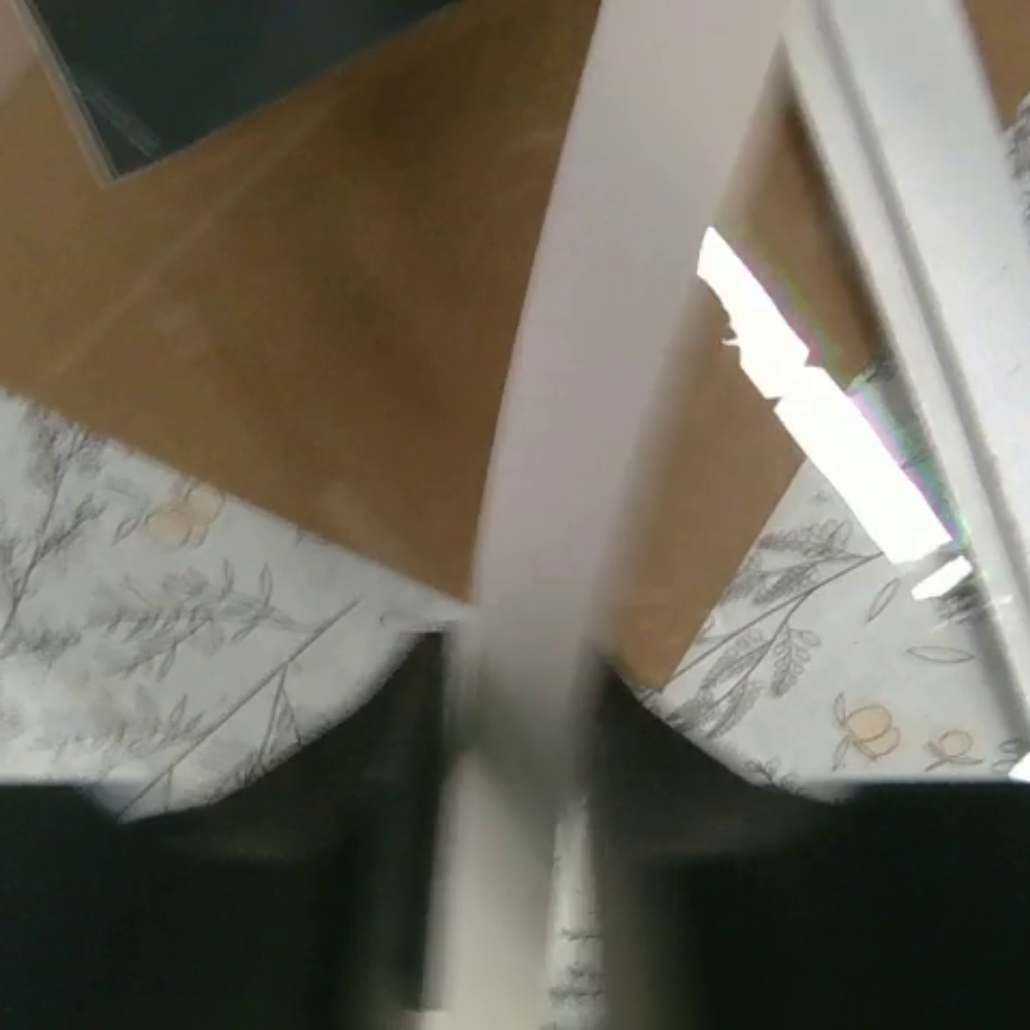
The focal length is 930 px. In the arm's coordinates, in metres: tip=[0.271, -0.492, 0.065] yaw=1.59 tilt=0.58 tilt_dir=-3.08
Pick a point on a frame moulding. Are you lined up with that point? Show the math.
Frame moulding: at (983, 430)
Spot straight below the gripper: (510, 641)
Gap right in the picture ≈ 0.081 m
Gap up in the picture ≈ 0.031 m
Picture right, in the arm's axes = (cos(yaw), sin(yaw)) = (cos(1.59), sin(1.59)) = (-0.019, 1.000)
Picture up, in the arm's axes = (-sin(yaw), cos(yaw)) = (-1.000, -0.019)
Move = gap right * picture right + gap up * picture up = 0.081 * (-0.019, 1.000) + 0.031 * (-1.000, -0.019) = (-0.033, 0.080) m
New position = tip + move = (0.271, -0.492) + (-0.033, 0.080) = (0.238, -0.412) m
Distance to move = sqrt((-0.033)^2 + 0.080^2) = 0.087 m
Lined up (within 0.02 m)? 0.087 >= 0.02, so no
